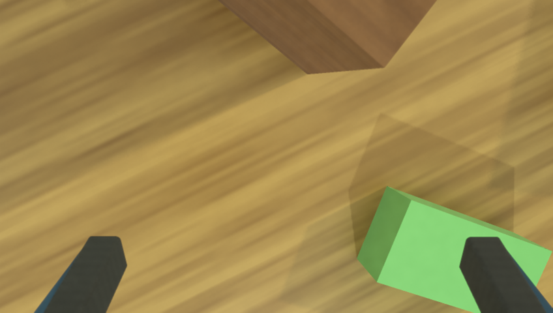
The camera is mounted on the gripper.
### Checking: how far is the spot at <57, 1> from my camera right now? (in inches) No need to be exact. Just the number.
5

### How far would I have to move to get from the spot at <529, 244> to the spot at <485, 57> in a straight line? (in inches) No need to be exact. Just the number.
3

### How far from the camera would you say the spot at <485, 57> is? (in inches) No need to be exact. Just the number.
6

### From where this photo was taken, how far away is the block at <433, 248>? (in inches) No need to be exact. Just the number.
6

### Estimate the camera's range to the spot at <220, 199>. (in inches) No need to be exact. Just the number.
6

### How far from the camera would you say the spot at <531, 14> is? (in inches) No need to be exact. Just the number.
6

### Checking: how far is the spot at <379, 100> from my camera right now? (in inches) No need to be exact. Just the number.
6

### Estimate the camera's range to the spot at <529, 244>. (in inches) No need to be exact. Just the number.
6

